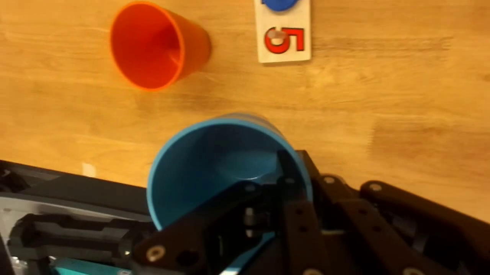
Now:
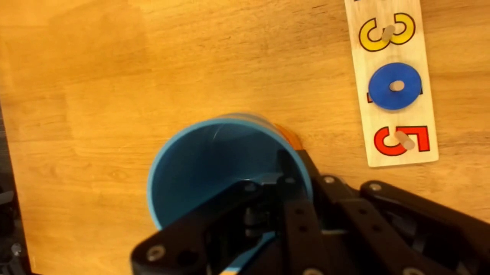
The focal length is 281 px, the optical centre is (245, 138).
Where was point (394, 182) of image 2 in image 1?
[279, 78]
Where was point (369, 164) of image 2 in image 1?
[259, 60]
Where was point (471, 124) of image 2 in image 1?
[338, 31]
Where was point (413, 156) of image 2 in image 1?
[292, 54]
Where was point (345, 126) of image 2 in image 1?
[246, 26]
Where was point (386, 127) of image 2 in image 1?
[274, 28]
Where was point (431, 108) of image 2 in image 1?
[308, 13]
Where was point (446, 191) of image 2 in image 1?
[314, 87]
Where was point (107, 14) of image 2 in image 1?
out of view
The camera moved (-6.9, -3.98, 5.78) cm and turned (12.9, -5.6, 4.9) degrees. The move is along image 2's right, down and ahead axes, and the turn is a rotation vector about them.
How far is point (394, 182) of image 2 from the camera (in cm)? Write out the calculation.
Same point in image 1: (279, 78)
Lens distortion: small
With the camera's turn undone = (279, 78) rotated by (-12.9, 5.6, -4.9) degrees = (304, 138)
Disparity in x = 304 - 394 = -90 px
Pixels from centre = 304 - 245 = 59 px
Depth = (focal length · move right - pixels from centre · move ahead) / disparity = (281 · (-6.9) - 59 · 5.78) / (-90) = (-1938.9 - 341.02) / (-90) = -2279.92 / (-90) = 25.3 cm
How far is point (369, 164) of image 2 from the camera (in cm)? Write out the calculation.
Same point in image 1: (259, 60)
Lens distortion: small
With the camera's turn undone = (259, 60) rotated by (-12.9, 5.6, -4.9) degrees = (282, 123)
Disparity in x = 282 - 369 = -87 px
Pixels from centre = 282 - 245 = 37 px
Depth = (focal length · move right - pixels from centre · move ahead) / disparity = (281 · (-6.9) - 37 · 5.78) / (-87) = (-1938.9 - 213.86) / (-87) = -2152.76 / (-87) = 24.7 cm
